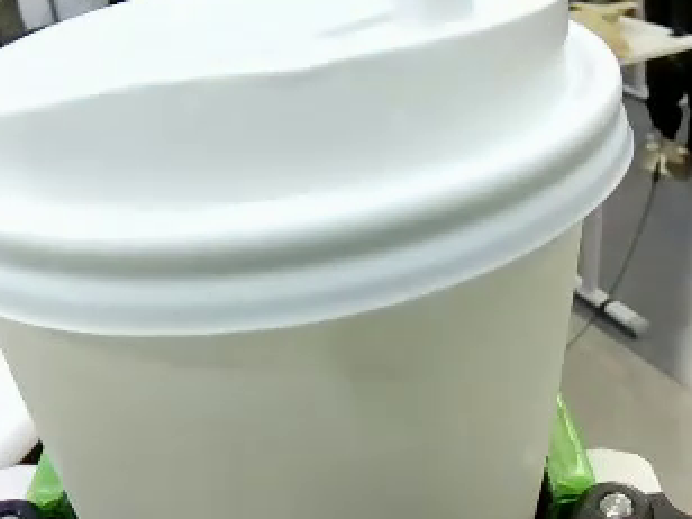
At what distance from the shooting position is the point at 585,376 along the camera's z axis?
2.17 meters

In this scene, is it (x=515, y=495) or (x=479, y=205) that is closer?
(x=479, y=205)

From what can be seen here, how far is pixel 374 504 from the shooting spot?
0.280ft

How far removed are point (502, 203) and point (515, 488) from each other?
0.05m

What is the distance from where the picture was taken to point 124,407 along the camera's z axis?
3.03 inches

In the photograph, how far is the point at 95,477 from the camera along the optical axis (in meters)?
0.09

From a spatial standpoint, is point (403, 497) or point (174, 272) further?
point (403, 497)

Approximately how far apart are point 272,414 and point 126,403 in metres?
0.01

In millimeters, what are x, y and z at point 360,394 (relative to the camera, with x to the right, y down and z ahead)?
(1, 13, 76)

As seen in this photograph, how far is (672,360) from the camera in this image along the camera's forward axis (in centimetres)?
220.8

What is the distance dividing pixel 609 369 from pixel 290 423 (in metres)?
2.25

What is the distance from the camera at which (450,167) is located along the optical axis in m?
0.07

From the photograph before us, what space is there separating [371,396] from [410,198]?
0.02 m

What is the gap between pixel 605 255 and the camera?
277.7cm

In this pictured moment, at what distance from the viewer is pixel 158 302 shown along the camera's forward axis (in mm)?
66

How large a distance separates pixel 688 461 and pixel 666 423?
0.488 ft

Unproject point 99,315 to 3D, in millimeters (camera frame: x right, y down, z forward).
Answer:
(-21, 5, 68)

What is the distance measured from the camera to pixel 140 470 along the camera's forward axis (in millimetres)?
82

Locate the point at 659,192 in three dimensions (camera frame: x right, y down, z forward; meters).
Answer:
(1.271, -0.252, 3.153)

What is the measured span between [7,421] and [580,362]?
2.00 m
